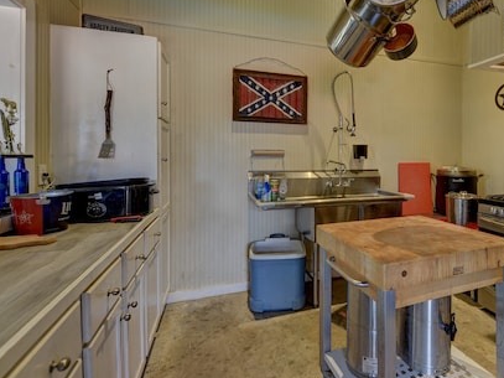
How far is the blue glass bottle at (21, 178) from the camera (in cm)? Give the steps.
Endpoints: (21, 157), (21, 194)
True span ≈ 18.4 cm
Span in the image = 194 - 157 = 37 px
Focal length ≈ 290 px
Depth = focal length · true span / span in the image = 290 · 18.4 / 37 = 144.2 cm
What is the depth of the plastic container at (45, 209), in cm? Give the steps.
Endpoints: (11, 212), (70, 212)
True span ≈ 26.5 cm
Span in the image = 70 - 11 = 59 px
Depth = focal length · true span / span in the image = 290 · 26.5 / 59 = 130.3 cm
